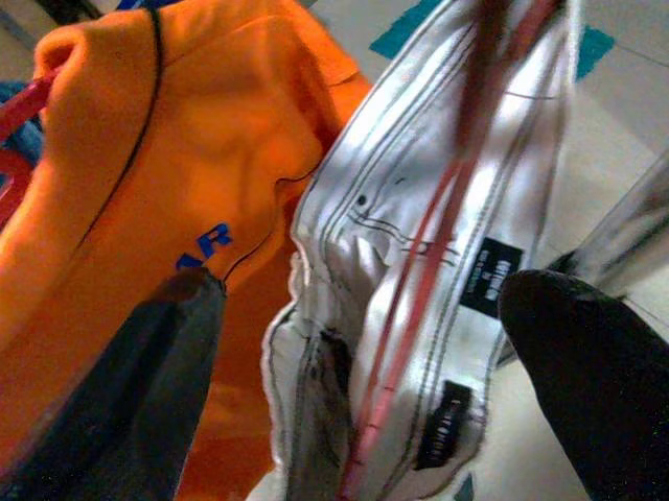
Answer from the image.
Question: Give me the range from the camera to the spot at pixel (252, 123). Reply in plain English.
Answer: Somewhere near 261 millimetres.

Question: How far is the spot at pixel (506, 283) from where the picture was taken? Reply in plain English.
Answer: The camera is 103 millimetres from the spot at pixel (506, 283).

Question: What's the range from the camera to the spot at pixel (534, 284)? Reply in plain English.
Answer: Roughly 91 millimetres from the viewpoint.

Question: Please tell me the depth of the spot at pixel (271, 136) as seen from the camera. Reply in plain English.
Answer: Depth: 272 millimetres.

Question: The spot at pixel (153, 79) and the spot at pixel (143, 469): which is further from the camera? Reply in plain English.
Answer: The more distant is the spot at pixel (153, 79).

